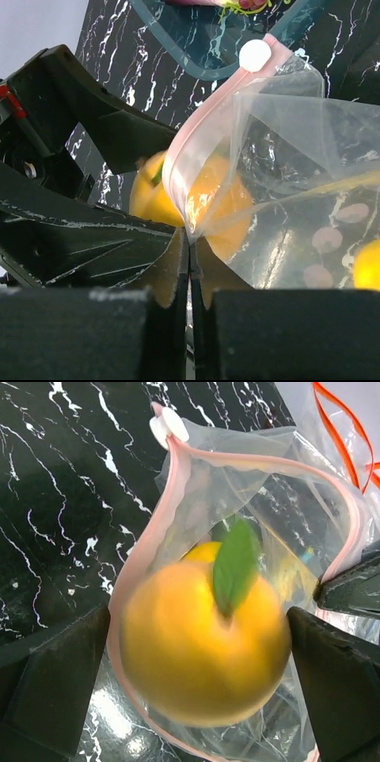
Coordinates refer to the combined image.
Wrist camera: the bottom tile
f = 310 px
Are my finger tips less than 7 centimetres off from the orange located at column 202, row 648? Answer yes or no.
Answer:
Yes.
